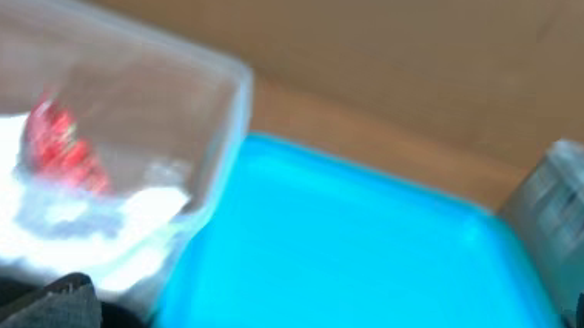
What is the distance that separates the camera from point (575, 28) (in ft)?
1.845

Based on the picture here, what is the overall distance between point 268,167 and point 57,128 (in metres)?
0.177

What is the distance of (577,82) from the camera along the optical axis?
1.975 feet

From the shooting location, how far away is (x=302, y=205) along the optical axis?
42.3 centimetres

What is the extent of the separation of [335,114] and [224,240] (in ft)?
0.906

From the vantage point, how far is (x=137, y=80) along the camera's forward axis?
37.1 cm

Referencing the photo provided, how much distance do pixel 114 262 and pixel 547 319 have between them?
1.123 feet

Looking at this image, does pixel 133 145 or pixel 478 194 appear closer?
pixel 133 145

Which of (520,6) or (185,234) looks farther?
(520,6)

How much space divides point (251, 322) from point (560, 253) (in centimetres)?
29.5

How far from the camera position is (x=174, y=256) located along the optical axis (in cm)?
30.2

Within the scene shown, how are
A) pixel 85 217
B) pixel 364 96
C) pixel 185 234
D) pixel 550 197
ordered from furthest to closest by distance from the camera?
pixel 364 96, pixel 550 197, pixel 85 217, pixel 185 234

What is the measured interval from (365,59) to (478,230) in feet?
0.802

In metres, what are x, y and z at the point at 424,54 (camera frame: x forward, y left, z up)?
(0.593, -0.163, 0.134)

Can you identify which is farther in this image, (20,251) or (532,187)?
(532,187)

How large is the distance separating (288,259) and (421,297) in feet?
0.352

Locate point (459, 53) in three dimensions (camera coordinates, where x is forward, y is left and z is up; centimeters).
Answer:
(58.9, -20.6, 13.6)

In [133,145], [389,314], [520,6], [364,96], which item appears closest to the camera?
[389,314]

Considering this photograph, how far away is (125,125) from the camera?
0.393 meters

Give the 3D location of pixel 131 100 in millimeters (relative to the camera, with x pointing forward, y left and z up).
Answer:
(380, 117, 47)

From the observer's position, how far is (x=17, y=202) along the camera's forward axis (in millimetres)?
242

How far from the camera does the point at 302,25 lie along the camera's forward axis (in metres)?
0.583

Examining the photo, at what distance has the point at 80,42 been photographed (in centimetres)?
35.8
